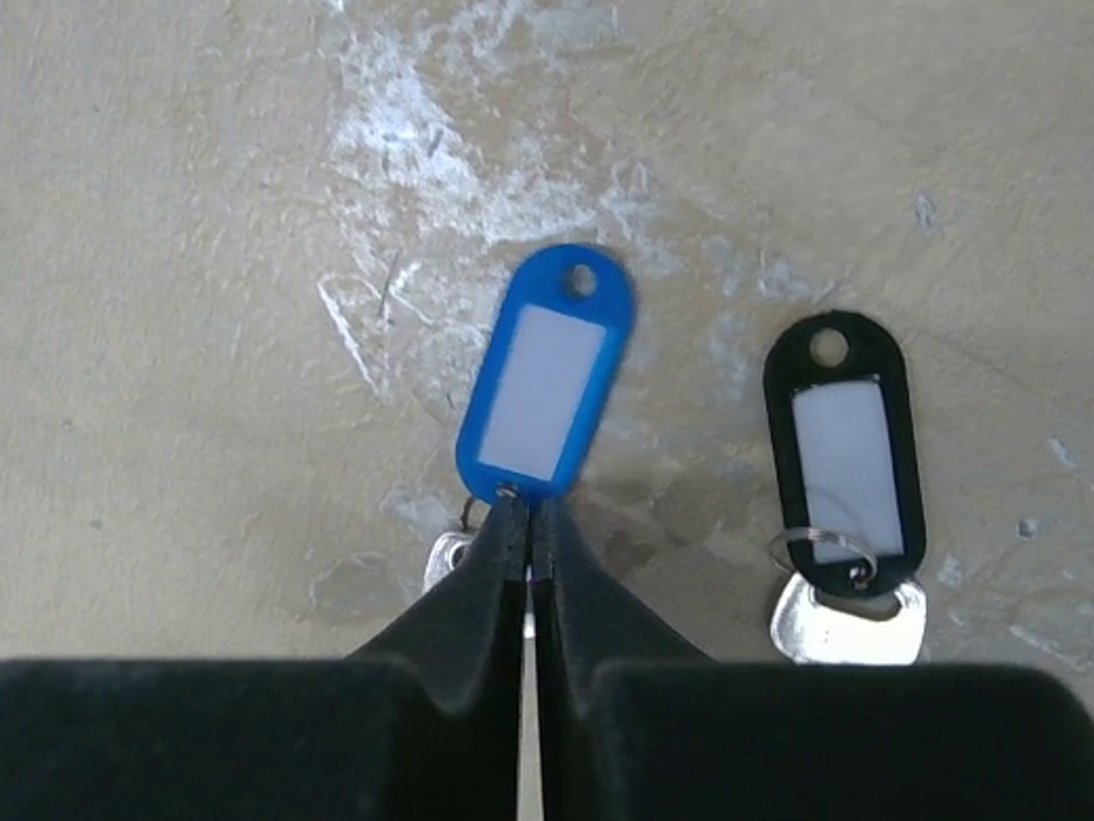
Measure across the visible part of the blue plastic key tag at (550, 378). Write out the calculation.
True size ≈ 2.3 cm
Edge pixels: (485, 356), (606, 397)
Size in pixels = √((606 - 485)² + (397 - 356)²) = 128 px
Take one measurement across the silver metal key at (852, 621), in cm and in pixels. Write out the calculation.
True size ≈ 2.6 cm
Edge pixels: (771, 616), (924, 627)
Size in pixels = √((924 - 771)² + (627 - 616)²) = 153 px
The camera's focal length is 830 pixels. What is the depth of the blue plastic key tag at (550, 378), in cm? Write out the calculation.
Depth = focal length × true size / size in pixels = 830 × 2.3 / 128 = 14.9 cm
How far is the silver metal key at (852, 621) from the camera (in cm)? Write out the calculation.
Depth = focal length × true size / size in pixels = 830 × 2.6 / 153 = 14.1 cm
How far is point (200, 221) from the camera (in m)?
0.16
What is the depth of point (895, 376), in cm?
13.2
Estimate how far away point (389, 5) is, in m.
0.14
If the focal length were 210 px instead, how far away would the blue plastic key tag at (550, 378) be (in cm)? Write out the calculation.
Depth = focal length × true size / size in pixels = 210 × 2.3 / 128 = 3.8 cm
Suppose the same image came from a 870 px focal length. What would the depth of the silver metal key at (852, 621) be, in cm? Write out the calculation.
Depth = focal length × true size / size in pixels = 870 × 2.6 / 153 = 14.8 cm
